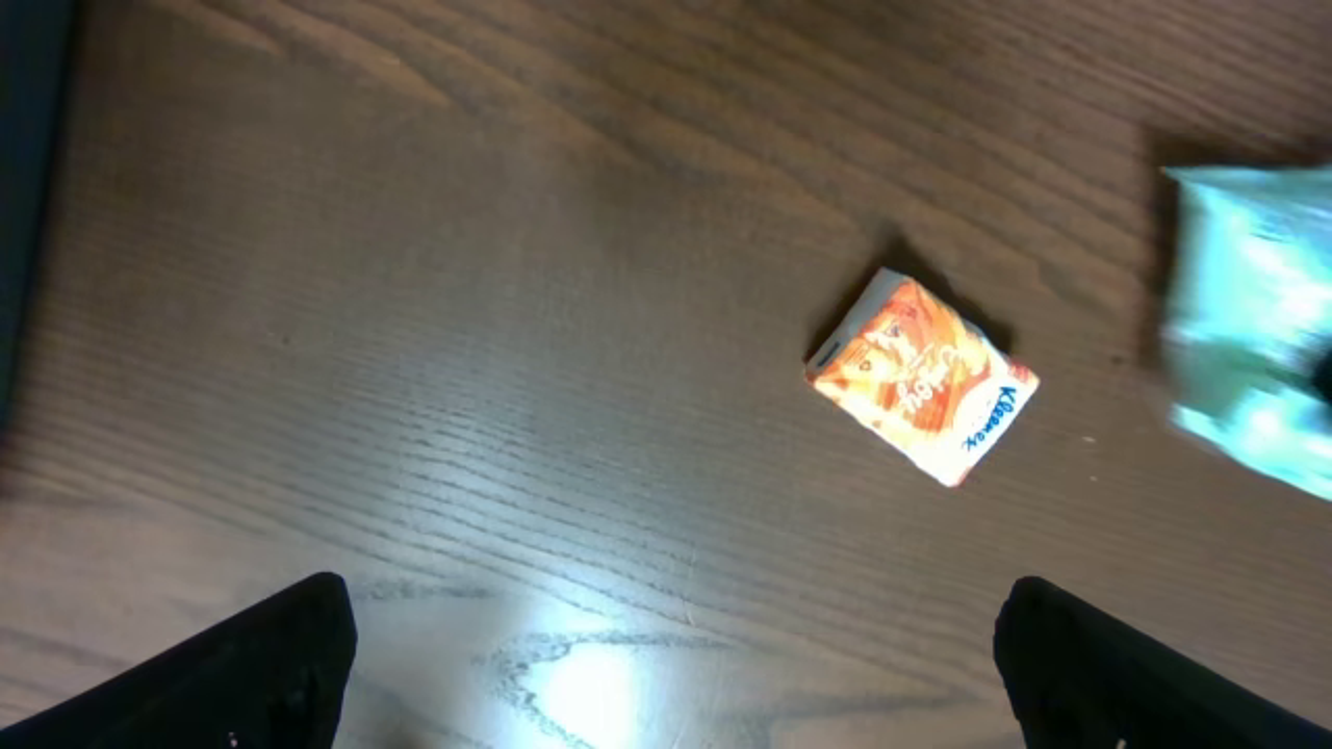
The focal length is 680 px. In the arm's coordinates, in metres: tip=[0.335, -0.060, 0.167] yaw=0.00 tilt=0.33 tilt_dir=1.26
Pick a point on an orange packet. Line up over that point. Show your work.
Orange packet: pixel (908, 367)
Going straight down, the gripper lands at: (621, 398)
Error right in the picture ≈ 0.104 m
Error up in the picture ≈ 0.017 m
Picture right, in the arm's axes = (cos(yaw), sin(yaw)) = (cos(0.00), sin(0.00)) = (1.000, 0.000)
Picture up, in the arm's axes = (-sin(yaw), cos(yaw)) = (0.000, 1.000)
Move = error right × picture right + error up × picture up = 0.104 × (1.000, 0.000) + 0.017 × (0.000, 1.000) = (0.104, 0.017) m
New position = tip + move = (0.335, -0.060) + (0.104, 0.017) = (0.439, -0.043) m
Length of the move = √(0.104² + 0.017²) = 0.105 m
Lined up already (within 0.02 m)? 0.105 ≥ 0.02, so no
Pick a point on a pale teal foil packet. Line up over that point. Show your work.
Pale teal foil packet: pixel (1245, 333)
Going straight down, the gripper lands at: (621, 398)
Error right in the picture ≈ 0.253 m
Error up in the picture ≈ 0.029 m
Picture right, in the arm's axes = (cos(yaw), sin(yaw)) = (cos(0.00), sin(0.00)) = (1.000, 0.000)
Picture up, in the arm's axes = (-sin(yaw), cos(yaw)) = (0.000, 1.000)
Move = error right × picture right + error up × picture up = 0.253 × (1.000, 0.000) + 0.029 × (0.000, 1.000) = (0.253, 0.029) m
New position = tip + move = (0.335, -0.060) + (0.253, 0.029) = (0.588, -0.031) m
Length of the move = √(0.253² + 0.029²) = 0.255 m
Lined up already (within 0.02 m)? 0.255 ≥ 0.02, so no
